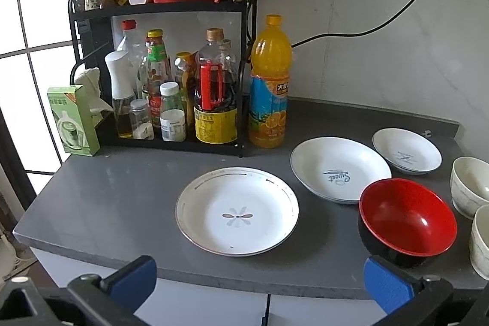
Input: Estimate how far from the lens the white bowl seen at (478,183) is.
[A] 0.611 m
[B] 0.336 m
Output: A
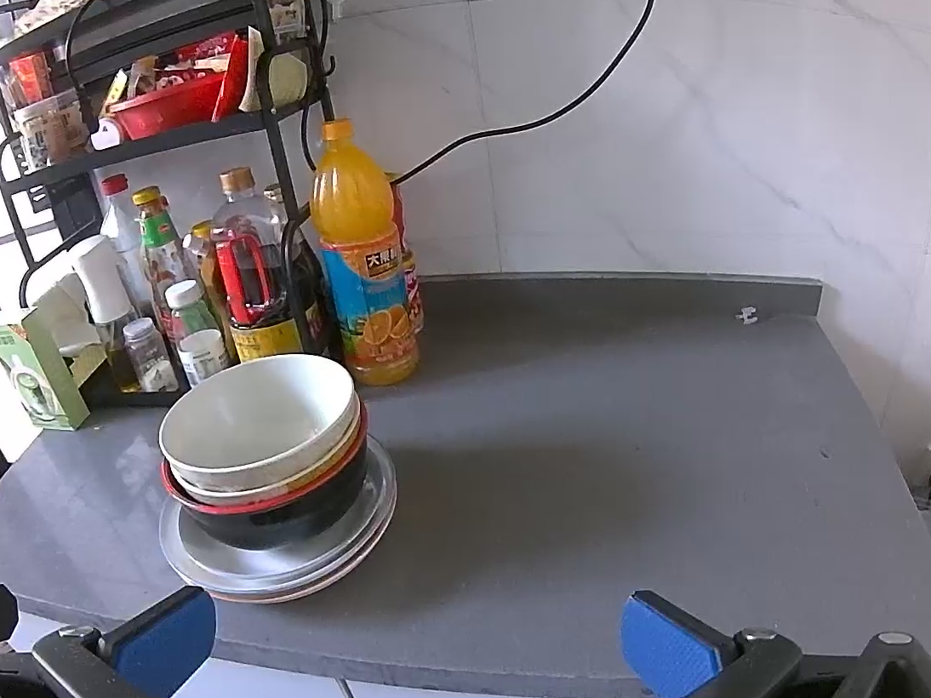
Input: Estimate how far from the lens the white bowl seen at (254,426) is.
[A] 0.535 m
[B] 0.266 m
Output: A
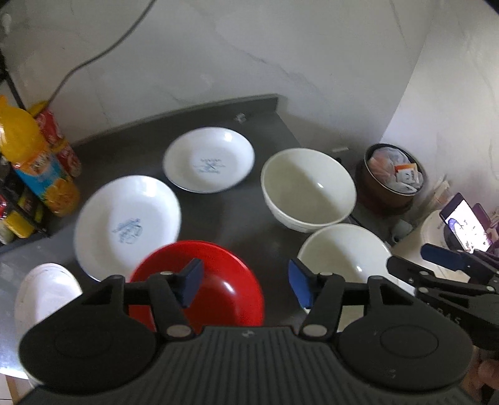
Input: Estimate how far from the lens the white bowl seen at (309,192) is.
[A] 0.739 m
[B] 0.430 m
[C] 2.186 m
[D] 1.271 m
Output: B
